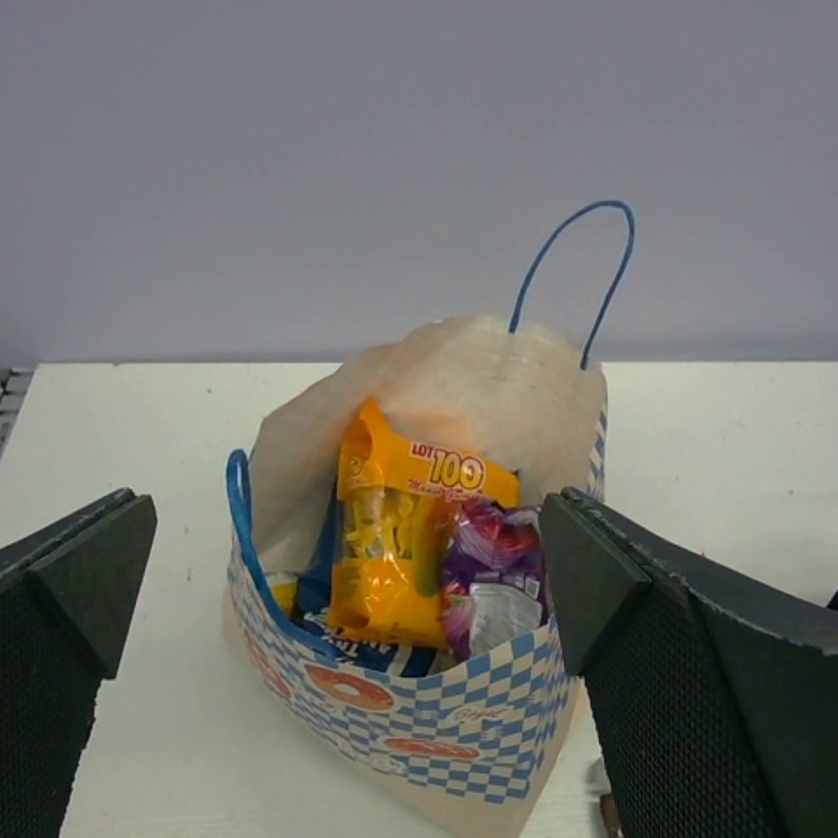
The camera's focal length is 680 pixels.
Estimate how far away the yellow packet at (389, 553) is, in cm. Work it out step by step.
Actual size ≈ 15.4 cm
Edge pixels: (348, 638), (441, 448)
Size in the image = √((441 − 348)² + (638 − 448)²) = 212 px
Depth = focal length × actual size ÷ size in the image = 680 × 15.4 ÷ 212 = 49.4 cm
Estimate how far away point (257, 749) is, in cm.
53.0
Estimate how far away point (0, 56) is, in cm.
52.6
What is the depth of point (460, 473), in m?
0.522
